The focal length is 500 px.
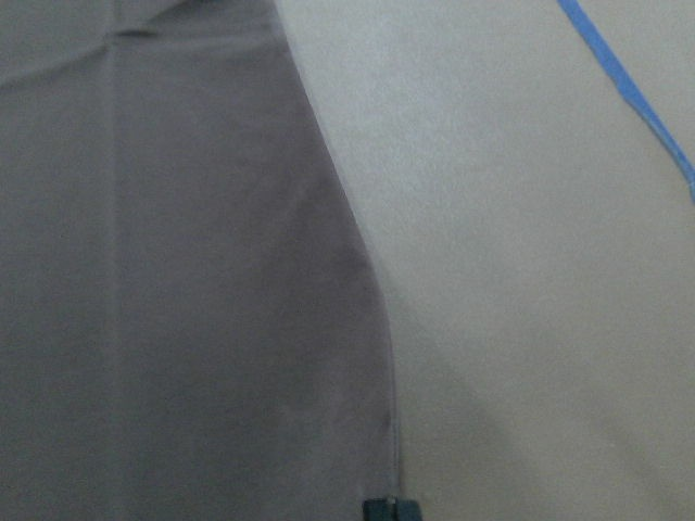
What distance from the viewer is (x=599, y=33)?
280mm

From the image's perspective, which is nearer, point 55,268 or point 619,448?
point 619,448

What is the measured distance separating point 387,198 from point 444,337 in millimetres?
77

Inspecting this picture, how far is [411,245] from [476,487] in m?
0.11

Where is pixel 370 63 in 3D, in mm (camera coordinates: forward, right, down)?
(293, 13, -114)

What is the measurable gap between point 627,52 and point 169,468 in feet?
1.02

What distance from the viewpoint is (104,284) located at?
10.01 inches

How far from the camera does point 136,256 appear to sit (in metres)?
0.26

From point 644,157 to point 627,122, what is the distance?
2.2 centimetres

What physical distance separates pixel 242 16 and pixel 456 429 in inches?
10.89

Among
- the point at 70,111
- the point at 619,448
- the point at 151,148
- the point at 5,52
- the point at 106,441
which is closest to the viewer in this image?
the point at 619,448

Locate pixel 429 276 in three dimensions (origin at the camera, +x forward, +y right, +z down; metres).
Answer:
(0.236, 0.038, 0.008)

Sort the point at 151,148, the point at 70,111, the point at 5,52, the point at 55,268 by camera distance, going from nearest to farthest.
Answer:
1. the point at 55,268
2. the point at 151,148
3. the point at 70,111
4. the point at 5,52

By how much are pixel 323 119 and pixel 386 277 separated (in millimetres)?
101

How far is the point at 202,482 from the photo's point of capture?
0.21m

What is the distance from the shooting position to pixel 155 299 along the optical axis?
247 millimetres

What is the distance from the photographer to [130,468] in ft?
0.71

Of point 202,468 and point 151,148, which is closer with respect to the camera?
point 202,468

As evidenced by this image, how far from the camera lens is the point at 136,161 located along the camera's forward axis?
28.4 cm

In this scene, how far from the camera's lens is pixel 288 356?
22.8cm

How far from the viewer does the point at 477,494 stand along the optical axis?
19.7cm

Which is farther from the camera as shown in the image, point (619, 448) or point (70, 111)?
point (70, 111)

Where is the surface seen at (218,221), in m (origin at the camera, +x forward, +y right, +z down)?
(0.261, -0.068, -0.019)
